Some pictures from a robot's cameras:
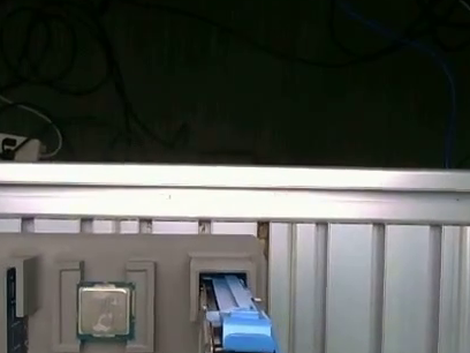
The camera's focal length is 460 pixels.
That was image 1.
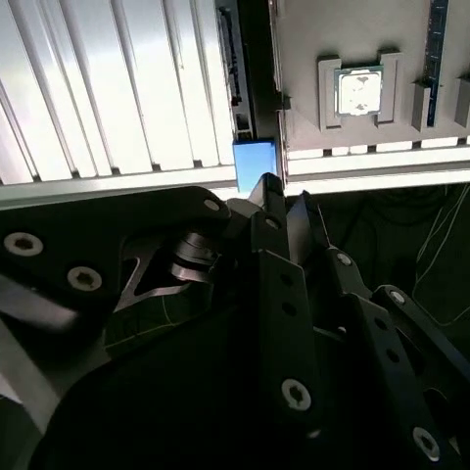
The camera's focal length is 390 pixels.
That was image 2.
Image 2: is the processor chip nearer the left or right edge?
right
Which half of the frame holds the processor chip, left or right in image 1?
left
